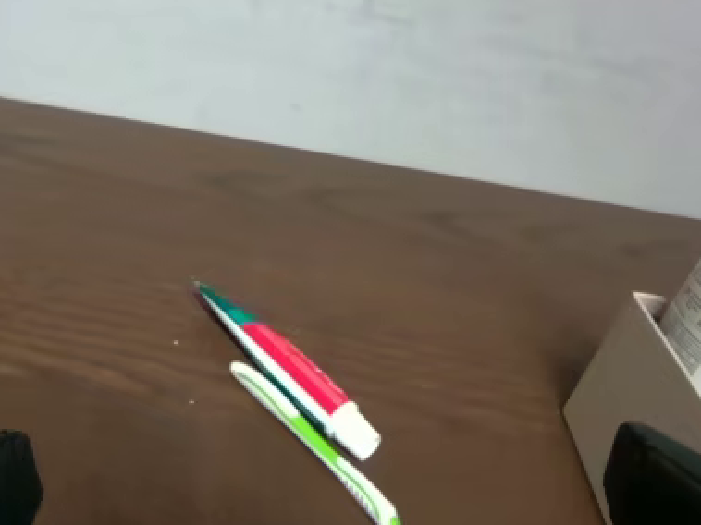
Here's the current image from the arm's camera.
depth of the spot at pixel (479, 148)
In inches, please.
About 25.0 in
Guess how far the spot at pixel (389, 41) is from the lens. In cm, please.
About 56.7 cm
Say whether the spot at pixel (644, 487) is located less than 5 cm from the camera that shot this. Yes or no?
No
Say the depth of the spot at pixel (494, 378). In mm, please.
About 388 mm
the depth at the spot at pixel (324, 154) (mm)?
About 623 mm
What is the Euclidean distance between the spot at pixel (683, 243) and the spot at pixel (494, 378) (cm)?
About 36.7 cm
